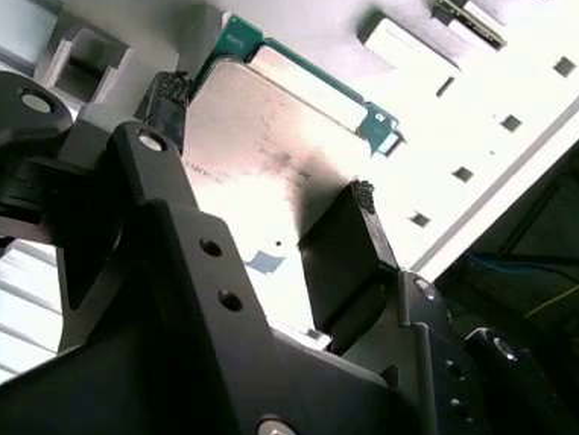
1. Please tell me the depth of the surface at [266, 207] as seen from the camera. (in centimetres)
15.4 centimetres
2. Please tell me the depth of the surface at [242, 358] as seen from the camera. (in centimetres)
7.4 centimetres
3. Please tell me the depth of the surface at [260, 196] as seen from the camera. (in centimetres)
15.3 centimetres
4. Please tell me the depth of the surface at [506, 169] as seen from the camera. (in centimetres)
40.2 centimetres
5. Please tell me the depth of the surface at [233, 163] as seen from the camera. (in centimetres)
14.8 centimetres
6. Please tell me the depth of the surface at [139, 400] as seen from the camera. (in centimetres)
7.1 centimetres
